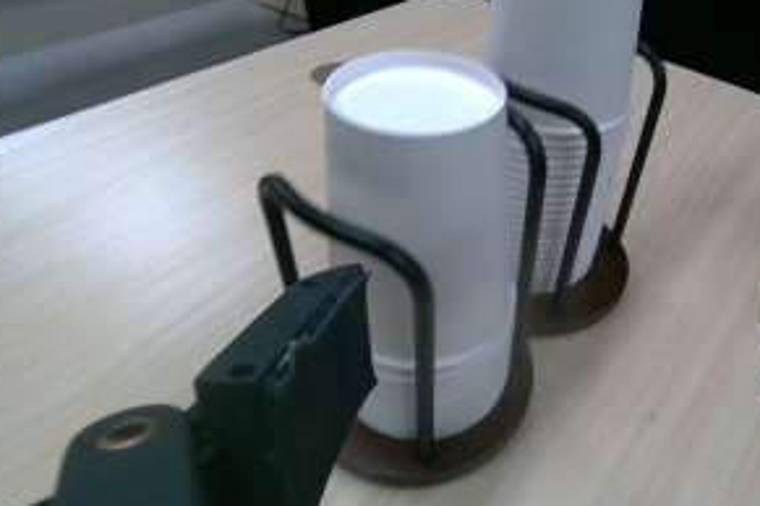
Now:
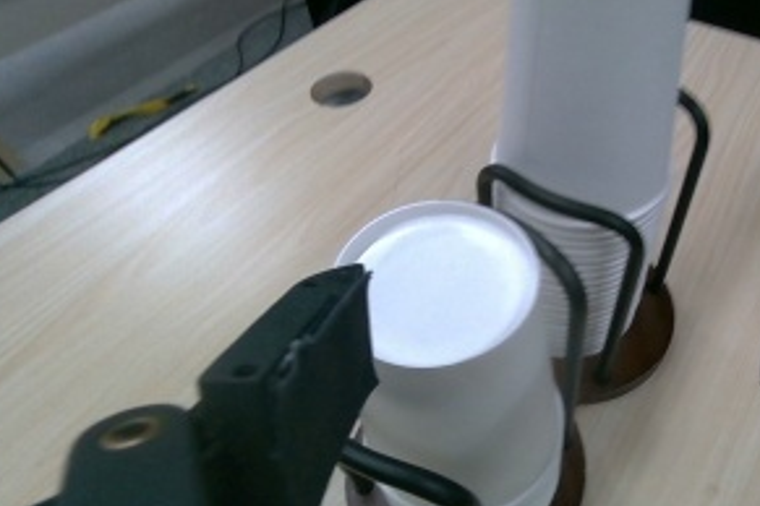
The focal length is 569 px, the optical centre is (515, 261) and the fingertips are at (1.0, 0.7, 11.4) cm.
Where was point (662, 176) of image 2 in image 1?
[623, 103]
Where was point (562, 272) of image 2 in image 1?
[529, 141]
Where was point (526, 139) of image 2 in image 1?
[507, 43]
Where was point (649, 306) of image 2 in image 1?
[605, 261]
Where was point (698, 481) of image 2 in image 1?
[639, 408]
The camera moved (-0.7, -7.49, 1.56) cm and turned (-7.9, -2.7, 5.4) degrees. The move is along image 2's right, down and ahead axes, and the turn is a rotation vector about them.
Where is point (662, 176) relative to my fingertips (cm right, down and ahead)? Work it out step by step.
Match in image 1: (623, 103)
Lens distortion: small
Without the rotation = (623, 103) rotated by (7.9, 2.7, -5.4) degrees = (637, 1)
Shift in y = 1 - 176 = -175 px
Pixels from centre = 1 - 261 = -260 px
Depth = (focal length * move down - pixels from centre * move ahead) / shift = (569 * (-7.49) - (-260) * 1.56) / (-175) = (-4261.81 - (-405.6)) / (-175) = -3856.21 / (-175) = 22.0 cm
Right of the camera = (x - centre x) * depth / focal length = (662 - 515) * 22.0 / 569 = 5.7 cm
Down from the camera = (y - centre y) * depth / focal length = (176 - 261) * 22.0 / 569 = -3.3 cm
From the fingertips = (right, down, depth) - fingertips = (5.7, -3.3, 22.0) - (1.0, 0.7, 11.4) = (4.7, -4.0, 10.6) cm
Between the fingers? no
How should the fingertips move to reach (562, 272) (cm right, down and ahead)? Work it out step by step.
Match in image 1: (529, 141)
Lens distortion: small
Without the rotation = (529, 141) rotated by (7.9, 2.7, -5.4) degrees = (541, 54)
Shift in y = 54 - 272 = -218 px
Pixels from centre = 54 - 261 = -207 px
Depth = (focal length * move down - pixels from centre * move ahead) / shift = (569 * (-7.49) - (-207) * 1.56) / (-218) = (-4261.81 - (-322.92)) / (-218) = -3938.89 / (-218) = 18.1 cm
Right of the camera = (x - centre x) * depth / focal length = (562 - 515) * 18.1 / 569 = 1.5 cm
Down from the camera = (y - centre y) * depth / focal length = (272 - 261) * 18.1 / 569 = 0.3 cm
From the fingertips = (right, down, depth) - fingertips = (1.5, 0.3, 18.1) - (1.0, 0.7, 11.4) = (0.5, -0.4, 6.7) cm
Between the fingers? no
